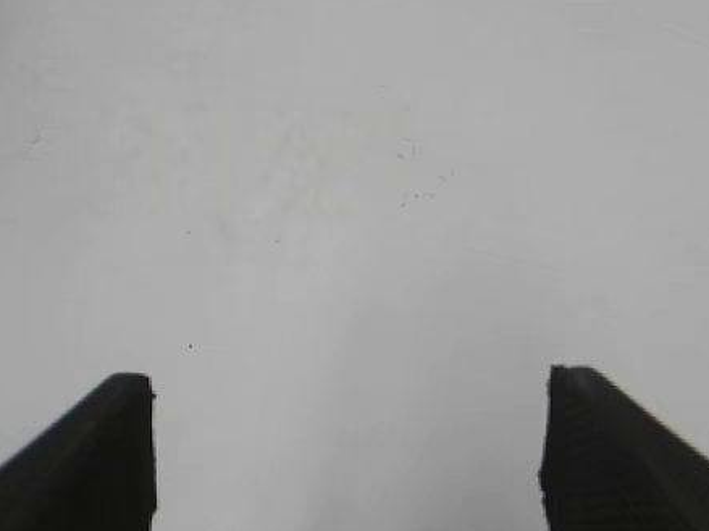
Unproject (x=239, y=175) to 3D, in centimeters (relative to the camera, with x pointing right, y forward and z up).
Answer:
(-6.6, 45.9, 5.2)

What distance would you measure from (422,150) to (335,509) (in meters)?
0.23

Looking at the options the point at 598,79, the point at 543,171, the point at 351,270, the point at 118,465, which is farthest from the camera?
the point at 598,79

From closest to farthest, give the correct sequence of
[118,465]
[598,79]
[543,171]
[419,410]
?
[118,465] → [419,410] → [543,171] → [598,79]

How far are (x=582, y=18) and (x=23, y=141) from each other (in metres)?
0.38

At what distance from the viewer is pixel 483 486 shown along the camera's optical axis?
0.35 metres

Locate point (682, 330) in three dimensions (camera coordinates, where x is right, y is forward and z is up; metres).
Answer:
(0.168, 0.407, -0.033)

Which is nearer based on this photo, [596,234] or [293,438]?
[293,438]

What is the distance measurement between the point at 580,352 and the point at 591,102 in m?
0.19

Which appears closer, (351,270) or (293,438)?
(293,438)

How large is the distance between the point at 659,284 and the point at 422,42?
229 mm

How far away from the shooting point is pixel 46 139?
0.47 metres

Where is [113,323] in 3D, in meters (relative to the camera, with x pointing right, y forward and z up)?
(-0.120, 0.396, -0.029)

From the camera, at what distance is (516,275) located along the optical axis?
424 millimetres

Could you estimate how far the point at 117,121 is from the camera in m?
0.48

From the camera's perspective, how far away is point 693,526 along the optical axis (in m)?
0.08

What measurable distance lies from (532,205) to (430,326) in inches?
4.13

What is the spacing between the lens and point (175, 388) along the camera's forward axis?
37.6 cm

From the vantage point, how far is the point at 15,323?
0.39 metres

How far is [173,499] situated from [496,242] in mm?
214

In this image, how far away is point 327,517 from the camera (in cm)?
34.2

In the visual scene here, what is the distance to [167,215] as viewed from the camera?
43.8 cm

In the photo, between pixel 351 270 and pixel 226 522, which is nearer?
pixel 226 522
